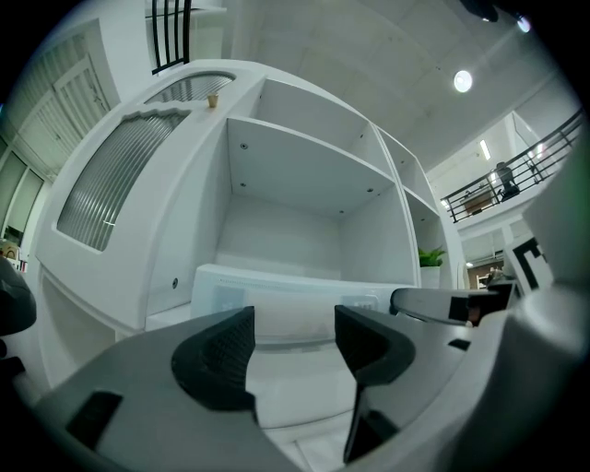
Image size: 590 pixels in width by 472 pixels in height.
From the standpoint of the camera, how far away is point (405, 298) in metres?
0.110

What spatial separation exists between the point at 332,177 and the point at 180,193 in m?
0.306

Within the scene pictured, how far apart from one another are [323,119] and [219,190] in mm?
467

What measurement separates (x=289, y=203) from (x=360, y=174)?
231 millimetres

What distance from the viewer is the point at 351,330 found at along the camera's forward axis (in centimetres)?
7.1

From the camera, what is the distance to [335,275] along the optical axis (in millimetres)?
440

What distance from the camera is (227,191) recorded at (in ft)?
1.122

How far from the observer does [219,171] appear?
24.8 centimetres

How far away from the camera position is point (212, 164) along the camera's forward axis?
0.668 ft

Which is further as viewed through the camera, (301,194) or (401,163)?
(401,163)

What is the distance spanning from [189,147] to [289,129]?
0.575 ft

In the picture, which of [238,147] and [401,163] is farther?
[401,163]

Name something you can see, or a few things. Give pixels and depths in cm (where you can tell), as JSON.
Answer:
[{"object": "ribbed-glass cabinet door", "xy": [114, 175]}, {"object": "box", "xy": [285, 300], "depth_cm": 10.7}]

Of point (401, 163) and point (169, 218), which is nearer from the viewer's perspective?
point (169, 218)

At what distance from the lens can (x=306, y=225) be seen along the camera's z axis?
0.460m

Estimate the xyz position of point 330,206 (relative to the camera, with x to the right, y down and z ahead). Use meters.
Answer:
(0.115, -0.104, 0.433)

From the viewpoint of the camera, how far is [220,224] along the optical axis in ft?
1.145

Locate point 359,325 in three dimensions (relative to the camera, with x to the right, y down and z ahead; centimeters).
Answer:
(3.5, 4.7, 6.4)
